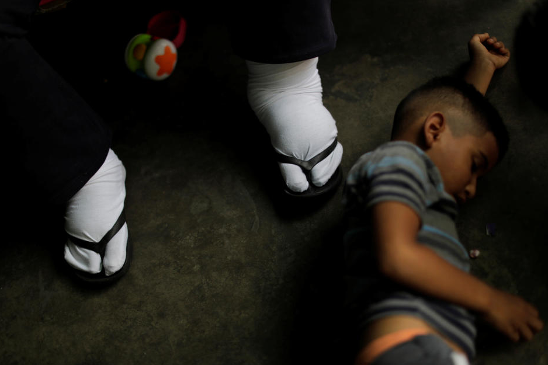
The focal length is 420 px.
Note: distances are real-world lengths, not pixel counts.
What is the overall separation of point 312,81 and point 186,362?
0.70m

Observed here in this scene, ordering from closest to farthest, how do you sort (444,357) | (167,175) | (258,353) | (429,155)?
(444,357) → (429,155) → (258,353) → (167,175)

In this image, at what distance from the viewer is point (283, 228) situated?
3.30ft

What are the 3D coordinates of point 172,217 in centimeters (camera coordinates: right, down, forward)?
(-26, 9, 105)

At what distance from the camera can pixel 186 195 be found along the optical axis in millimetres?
1072

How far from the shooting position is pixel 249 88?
1.04 metres

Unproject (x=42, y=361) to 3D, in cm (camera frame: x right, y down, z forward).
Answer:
(-52, 40, 93)

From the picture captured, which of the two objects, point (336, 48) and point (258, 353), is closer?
point (258, 353)

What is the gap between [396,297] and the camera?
0.69 meters

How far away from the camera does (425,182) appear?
705mm

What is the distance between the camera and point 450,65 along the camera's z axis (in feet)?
3.66

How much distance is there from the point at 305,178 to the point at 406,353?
0.44 m

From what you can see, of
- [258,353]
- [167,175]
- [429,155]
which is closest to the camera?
[429,155]

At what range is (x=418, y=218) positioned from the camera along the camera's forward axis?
674 millimetres

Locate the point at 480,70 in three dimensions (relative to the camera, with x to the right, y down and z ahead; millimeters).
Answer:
(506, -275, 1027)

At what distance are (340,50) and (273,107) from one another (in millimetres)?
335

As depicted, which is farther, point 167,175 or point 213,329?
point 167,175

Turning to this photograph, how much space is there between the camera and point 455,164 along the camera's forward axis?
2.49 ft

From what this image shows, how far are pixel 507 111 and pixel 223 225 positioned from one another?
763 millimetres

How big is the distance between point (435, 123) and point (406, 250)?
25cm

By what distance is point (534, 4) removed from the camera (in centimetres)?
77

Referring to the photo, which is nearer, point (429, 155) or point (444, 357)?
point (444, 357)

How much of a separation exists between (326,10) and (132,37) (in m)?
0.65
